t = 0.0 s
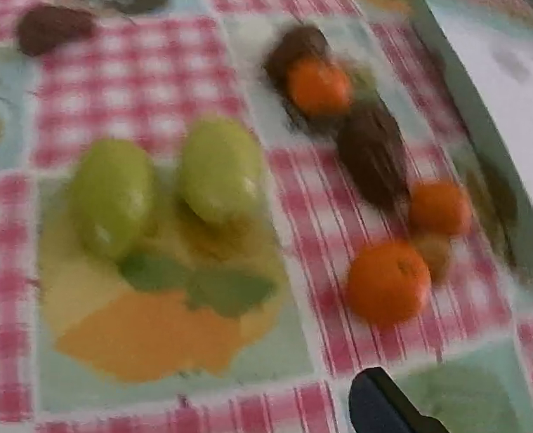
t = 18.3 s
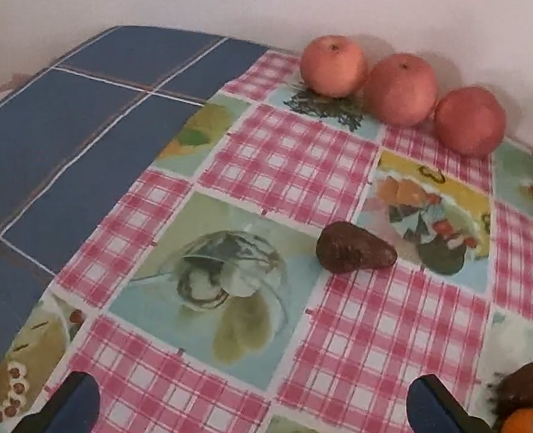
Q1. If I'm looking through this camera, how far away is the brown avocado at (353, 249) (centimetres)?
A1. 22.7 cm.

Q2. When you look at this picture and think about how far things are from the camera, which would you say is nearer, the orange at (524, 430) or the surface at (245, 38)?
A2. The orange at (524, 430).

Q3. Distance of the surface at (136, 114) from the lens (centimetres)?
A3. 35.4 cm.

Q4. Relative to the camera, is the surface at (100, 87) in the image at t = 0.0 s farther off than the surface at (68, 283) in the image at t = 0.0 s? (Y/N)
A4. Y.

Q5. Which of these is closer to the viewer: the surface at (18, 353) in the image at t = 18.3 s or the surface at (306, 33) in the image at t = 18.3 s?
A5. The surface at (18, 353) in the image at t = 18.3 s.

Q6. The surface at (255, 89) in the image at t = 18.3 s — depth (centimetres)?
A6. 38.0 cm.

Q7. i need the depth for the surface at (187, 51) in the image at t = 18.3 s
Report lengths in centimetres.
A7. 44.6 cm.

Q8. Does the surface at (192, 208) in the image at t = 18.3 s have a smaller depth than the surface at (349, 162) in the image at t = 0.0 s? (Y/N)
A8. N.

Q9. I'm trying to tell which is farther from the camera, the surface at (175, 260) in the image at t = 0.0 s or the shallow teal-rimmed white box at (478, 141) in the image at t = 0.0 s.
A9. The shallow teal-rimmed white box at (478, 141) in the image at t = 0.0 s.

